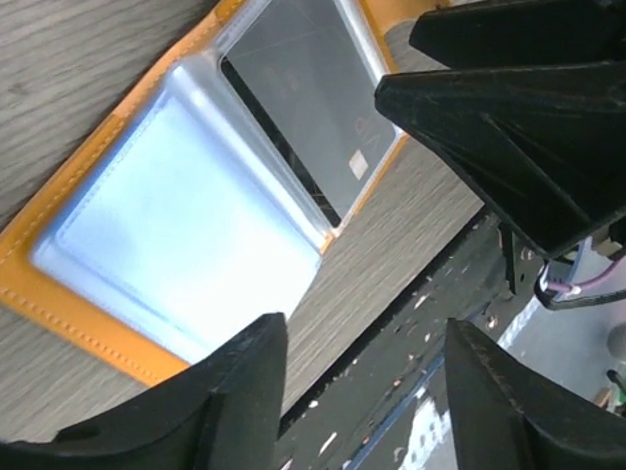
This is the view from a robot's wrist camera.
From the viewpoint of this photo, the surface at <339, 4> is 21.3 cm away.
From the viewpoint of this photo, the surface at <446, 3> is 23.2 cm away.
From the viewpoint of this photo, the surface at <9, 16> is 14.7 cm away.
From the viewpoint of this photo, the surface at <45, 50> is 15.5 cm away.
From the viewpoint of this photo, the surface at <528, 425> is 7.3 cm away.
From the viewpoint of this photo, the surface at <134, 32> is 17.0 cm away.
